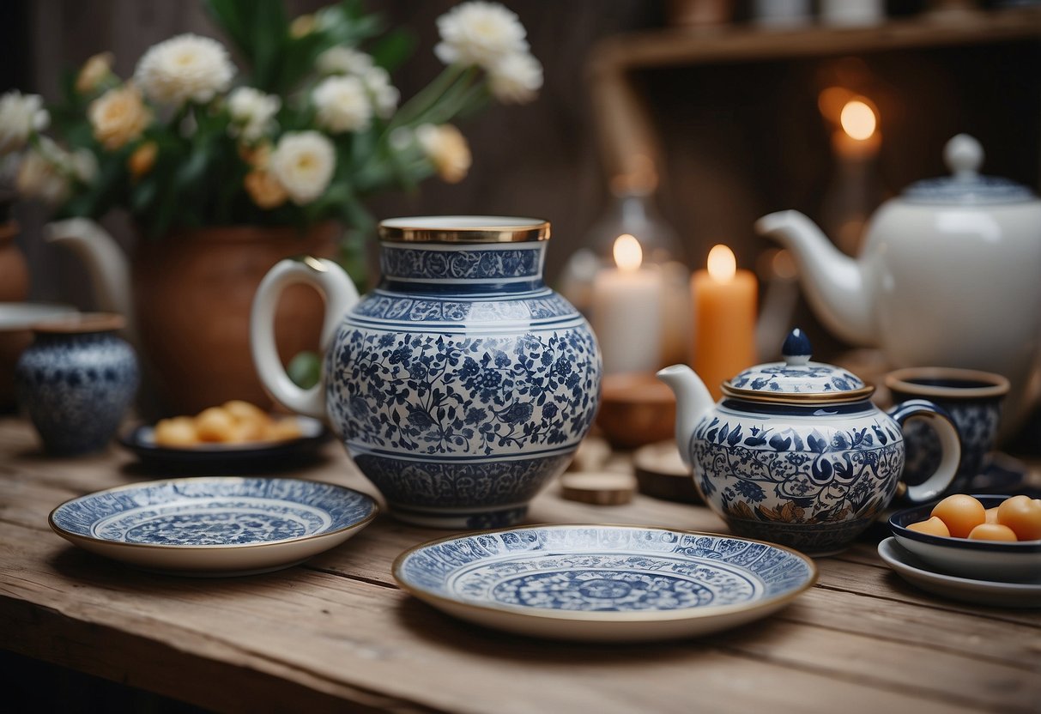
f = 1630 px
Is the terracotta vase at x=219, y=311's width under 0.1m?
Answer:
no
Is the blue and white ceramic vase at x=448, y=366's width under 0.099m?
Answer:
no
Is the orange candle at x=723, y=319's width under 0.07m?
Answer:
yes
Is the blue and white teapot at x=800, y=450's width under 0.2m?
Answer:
yes
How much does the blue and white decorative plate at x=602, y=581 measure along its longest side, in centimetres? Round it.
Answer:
22
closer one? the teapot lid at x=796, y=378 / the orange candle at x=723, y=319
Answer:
teapot lid
